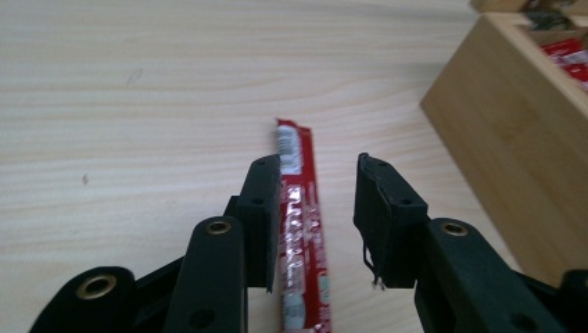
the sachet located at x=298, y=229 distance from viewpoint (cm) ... 13.8
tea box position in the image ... x=513, y=146
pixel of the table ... x=137, y=89
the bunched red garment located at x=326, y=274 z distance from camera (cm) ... Bunched red garment not visible
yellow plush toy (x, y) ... Can't see any yellow plush toy
